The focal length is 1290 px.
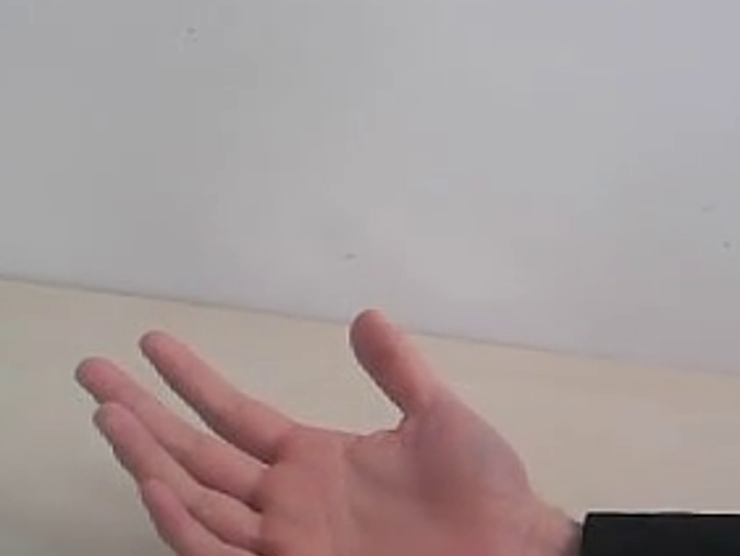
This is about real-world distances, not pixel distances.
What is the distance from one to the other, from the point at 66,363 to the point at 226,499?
30.3 centimetres

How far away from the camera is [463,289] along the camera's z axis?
0.731 m

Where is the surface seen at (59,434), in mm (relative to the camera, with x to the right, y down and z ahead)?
(-151, 76, 638)

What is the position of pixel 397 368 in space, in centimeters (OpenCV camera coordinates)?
(0.9, 3.0, 42.3)

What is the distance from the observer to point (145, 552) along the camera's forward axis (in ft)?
1.832

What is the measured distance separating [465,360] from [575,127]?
0.482 feet

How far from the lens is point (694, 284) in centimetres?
70.4

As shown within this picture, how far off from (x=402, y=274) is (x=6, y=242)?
0.233m

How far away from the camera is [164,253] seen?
2.472 feet

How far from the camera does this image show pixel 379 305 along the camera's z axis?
0.745 m

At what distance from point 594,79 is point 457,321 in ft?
0.536

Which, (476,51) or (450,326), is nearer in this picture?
(476,51)

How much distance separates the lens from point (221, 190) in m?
0.728

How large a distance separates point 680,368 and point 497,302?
11.2cm

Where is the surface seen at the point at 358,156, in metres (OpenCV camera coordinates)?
(-0.006, -0.066, 0.704)

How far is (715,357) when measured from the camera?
0.723 meters

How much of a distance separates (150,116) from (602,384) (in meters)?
0.288

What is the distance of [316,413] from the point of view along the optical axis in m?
0.670

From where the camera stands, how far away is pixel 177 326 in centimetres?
74.3
